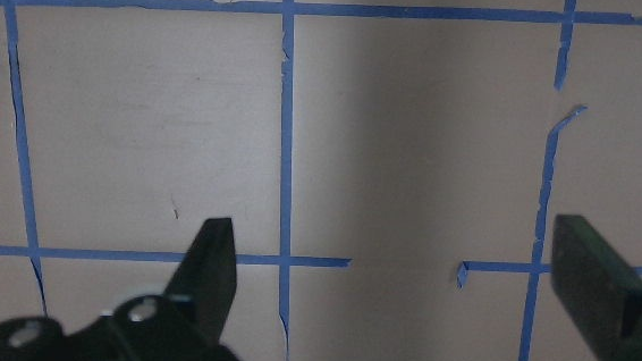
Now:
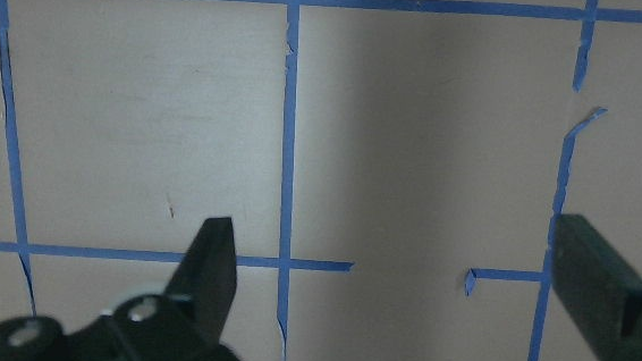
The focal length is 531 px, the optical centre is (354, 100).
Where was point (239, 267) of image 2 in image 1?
[240, 265]
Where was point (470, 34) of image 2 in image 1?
[455, 38]
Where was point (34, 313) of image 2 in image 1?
[44, 315]
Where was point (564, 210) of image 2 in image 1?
[552, 205]
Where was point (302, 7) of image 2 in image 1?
[296, 16]
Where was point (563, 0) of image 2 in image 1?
[542, 4]
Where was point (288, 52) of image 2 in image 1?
[284, 59]
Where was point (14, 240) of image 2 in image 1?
[25, 244]
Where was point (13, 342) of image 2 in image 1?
on the gripper
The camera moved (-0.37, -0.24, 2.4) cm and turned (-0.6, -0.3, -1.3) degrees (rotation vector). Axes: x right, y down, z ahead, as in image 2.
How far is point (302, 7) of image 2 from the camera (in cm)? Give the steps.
Same point in image 1: (296, 16)
Lens distortion: small
Corrected for the turn = (296, 16) rotated by (0.6, 0.3, 1.3) degrees = (301, 9)
Shift in y = 9 − 7 = 2 px, too small to triangulate
Depth ≈ 42.7 cm
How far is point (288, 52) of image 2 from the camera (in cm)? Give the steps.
Same point in image 1: (284, 59)
Lens distortion: small
Corrected for the turn = (284, 59) rotated by (0.6, 0.3, 1.3) degrees = (288, 52)
Shift in x = 288 − 288 = 0 px, too small to triangulate
Depth ≈ 43.6 cm
